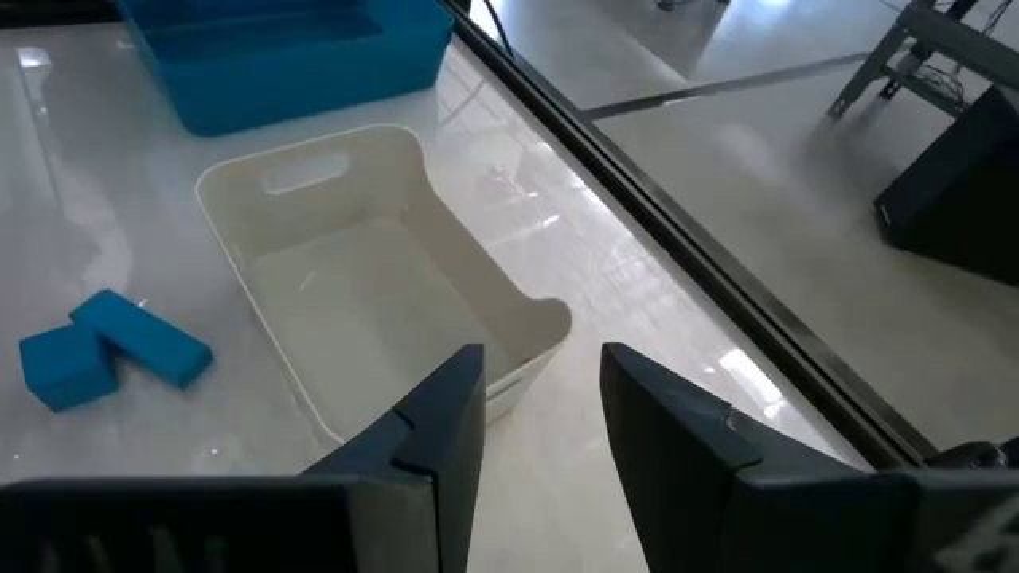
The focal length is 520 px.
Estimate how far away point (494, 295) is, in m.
0.33
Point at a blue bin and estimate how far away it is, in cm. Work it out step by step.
Location: (257, 62)
Opposite edges: (148, 67), (438, 67)
Apparent span = 438 − 148 = 290 px
True span ≈ 23.2 cm
Depth = focal length × true span / apparent span = 520 × 23.2 / 290 = 41.6 cm
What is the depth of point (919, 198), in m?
1.84
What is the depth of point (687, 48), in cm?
263.7
